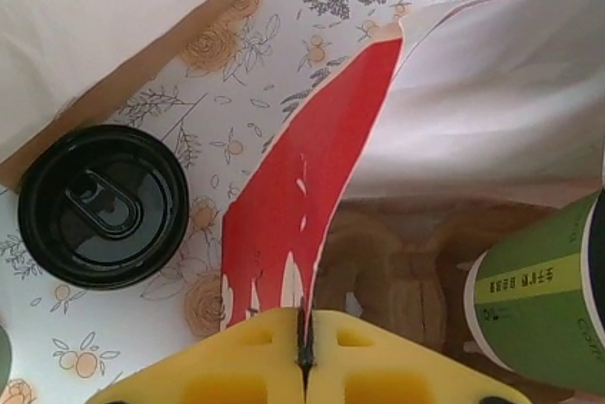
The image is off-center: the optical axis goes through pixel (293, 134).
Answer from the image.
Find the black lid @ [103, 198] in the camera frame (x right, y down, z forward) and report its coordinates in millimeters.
(-109, 37, 319)
